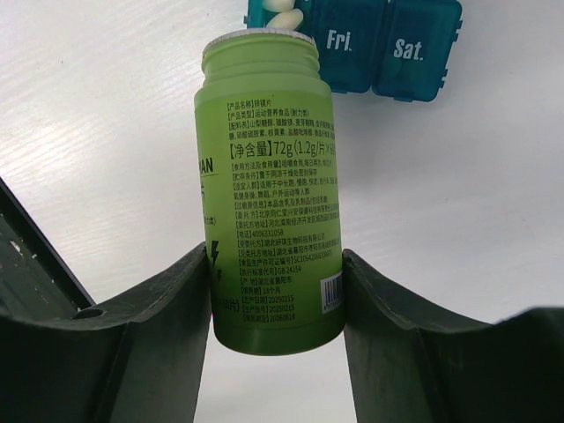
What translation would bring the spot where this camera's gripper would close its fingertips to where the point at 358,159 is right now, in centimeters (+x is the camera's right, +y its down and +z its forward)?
(4.3, -4.6, 3.6)

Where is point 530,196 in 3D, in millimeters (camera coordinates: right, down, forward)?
(133, -8, 184)

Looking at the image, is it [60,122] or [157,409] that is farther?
[60,122]

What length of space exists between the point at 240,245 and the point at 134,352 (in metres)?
0.046

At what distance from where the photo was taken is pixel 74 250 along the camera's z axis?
0.236 meters

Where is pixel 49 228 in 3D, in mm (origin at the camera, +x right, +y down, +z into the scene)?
(-157, 12, 230)

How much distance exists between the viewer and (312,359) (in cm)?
25.8

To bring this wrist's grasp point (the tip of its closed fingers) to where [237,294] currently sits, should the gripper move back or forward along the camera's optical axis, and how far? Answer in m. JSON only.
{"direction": "back", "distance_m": 0.041}

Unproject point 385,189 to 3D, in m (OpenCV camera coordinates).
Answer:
(0.057, -0.012, 0.191)

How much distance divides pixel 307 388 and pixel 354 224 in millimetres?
152

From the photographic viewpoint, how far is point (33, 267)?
247 mm

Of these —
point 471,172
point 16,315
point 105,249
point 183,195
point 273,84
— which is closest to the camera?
point 273,84

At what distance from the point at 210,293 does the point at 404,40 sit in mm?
127

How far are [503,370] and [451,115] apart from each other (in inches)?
6.12

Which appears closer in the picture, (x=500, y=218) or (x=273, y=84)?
(x=273, y=84)

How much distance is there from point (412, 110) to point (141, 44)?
0.458 ft

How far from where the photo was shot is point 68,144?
20.0 centimetres

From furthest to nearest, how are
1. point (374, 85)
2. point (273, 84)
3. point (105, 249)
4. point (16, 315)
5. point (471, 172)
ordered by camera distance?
point (16, 315), point (105, 249), point (471, 172), point (374, 85), point (273, 84)

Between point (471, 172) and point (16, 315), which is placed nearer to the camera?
point (471, 172)

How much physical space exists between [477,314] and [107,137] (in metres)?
0.253

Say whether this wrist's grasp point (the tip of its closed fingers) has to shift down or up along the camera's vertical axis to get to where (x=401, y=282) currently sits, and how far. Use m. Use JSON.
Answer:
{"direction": "down", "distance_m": 0.027}

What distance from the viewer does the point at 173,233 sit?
0.721ft

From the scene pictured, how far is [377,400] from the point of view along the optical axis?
86 millimetres

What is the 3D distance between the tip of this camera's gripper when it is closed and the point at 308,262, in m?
0.043

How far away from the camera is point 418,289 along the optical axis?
219 mm

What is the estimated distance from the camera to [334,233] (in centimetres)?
11.6

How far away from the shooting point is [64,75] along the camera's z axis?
7.16 inches
